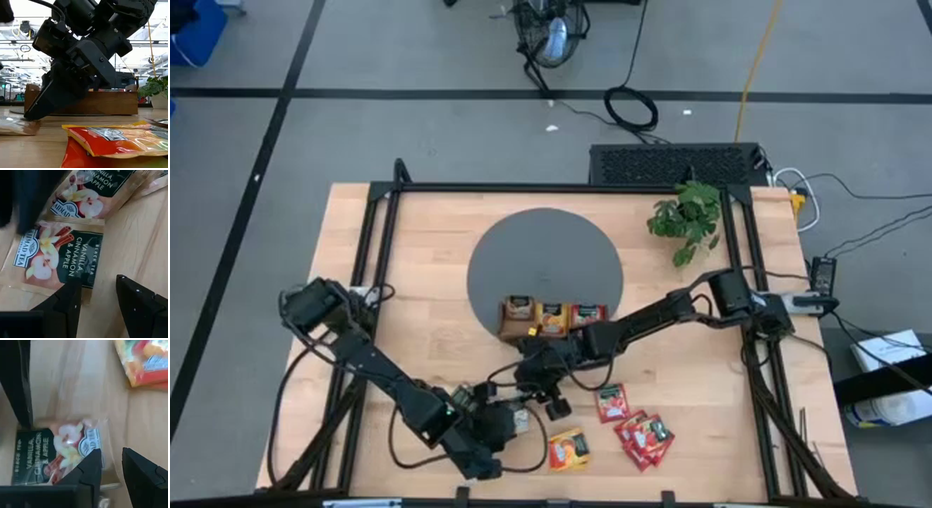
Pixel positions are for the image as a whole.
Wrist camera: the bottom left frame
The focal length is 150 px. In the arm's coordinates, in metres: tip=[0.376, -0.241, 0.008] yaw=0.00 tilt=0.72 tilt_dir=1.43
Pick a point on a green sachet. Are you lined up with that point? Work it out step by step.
Green sachet: pixel (55, 454)
Where the gripper would land if lowered straight down: (107, 454)
Error right in the picture ≈ -0.040 m
Error up in the picture ≈ -0.001 m
Picture right, in the arm's axes = (cos(yaw), sin(yaw)) = (cos(0.00), sin(0.00)) = (1.000, 0.000)
Picture up, in the arm's axes = (-sin(yaw), cos(yaw)) = (0.000, 1.000)
Move = error right × picture right + error up × picture up = -0.040 × (1.000, 0.000) + (-0.001) × (0.000, 1.000) = (-0.040, -0.001) m
New position = tip + move = (0.376, -0.241) + (-0.040, -0.001) = (0.336, -0.242) m
Distance to move = √((-0.040)² + (-0.001)²) = 0.040 m
Lined up (within 0.02 m)? 0.040 ≥ 0.02, so no
